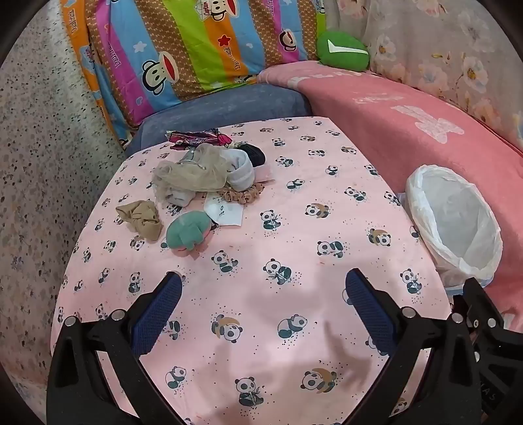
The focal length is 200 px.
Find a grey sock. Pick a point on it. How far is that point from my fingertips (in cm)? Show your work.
Where the fingertips would meet: pixel (261, 264), depth ≈ 13.1 cm
Grey sock: pixel (242, 170), depth ≈ 29.5 cm
Forward = object depth − fingertip depth = 29.5 − 13.1 = 16.4 cm
Right of the fingertips ≈ -2.9 cm
Down from the fingertips ≈ -9.7 cm
Total distance = √(forward² + right² + down²) = √(16.4² + (-2.9)² + (-9.7)²) = 19.3 cm
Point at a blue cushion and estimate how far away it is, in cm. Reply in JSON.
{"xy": [226, 108], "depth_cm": 72.3}
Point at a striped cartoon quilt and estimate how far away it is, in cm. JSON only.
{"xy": [183, 52], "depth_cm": 68.7}
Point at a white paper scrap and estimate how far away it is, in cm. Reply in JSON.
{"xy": [224, 211], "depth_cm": 30.1}
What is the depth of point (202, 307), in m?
0.22
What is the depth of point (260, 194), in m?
0.34
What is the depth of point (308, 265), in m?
0.24
